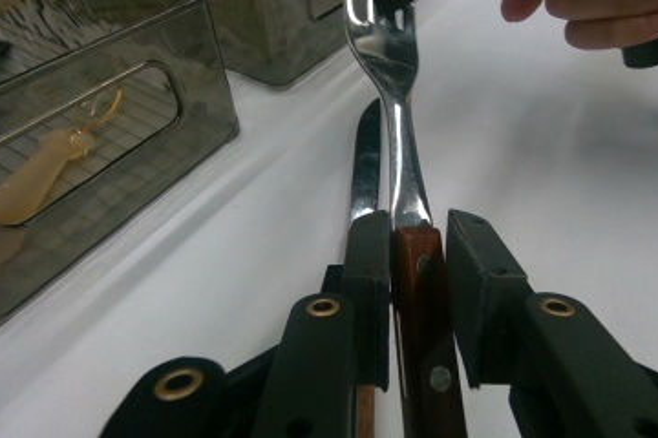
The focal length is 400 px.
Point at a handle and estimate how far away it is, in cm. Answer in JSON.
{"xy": [432, 396], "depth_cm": 7.9}
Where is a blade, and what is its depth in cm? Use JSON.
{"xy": [364, 192], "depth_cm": 19.8}
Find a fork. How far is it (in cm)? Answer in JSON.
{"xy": [434, 364], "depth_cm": 8.3}
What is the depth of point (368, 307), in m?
0.07
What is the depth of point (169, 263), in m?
0.17
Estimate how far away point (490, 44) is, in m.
0.31
